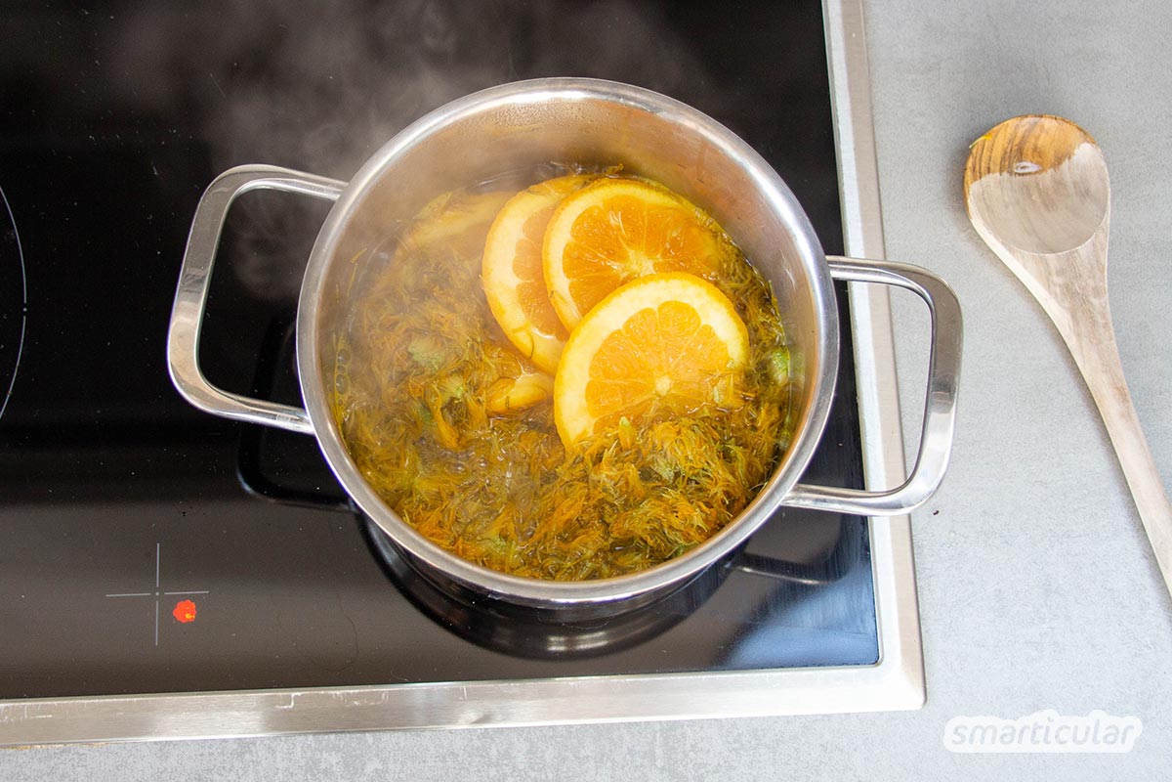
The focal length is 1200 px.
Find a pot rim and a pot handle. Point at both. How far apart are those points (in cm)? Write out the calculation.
Pot rim: pixel (629, 580), depth ~ 41.1 cm
Pot handle: pixel (199, 294), depth ~ 44.7 cm
Offset across the image ~ 18.7 cm
Depth offset = 44.7 - 41.1 = 3.6 cm
Distance = sqrt(offset across the image**2 + depth offset**2) = sqrt(18.7**2 + 3.6**2) = 19.0 cm
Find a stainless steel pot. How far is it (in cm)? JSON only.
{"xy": [602, 143], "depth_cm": 50.0}
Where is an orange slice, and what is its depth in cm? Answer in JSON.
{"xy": [649, 357], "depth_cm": 47.3}
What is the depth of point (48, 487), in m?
0.485
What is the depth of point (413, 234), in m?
0.504
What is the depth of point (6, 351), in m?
0.496
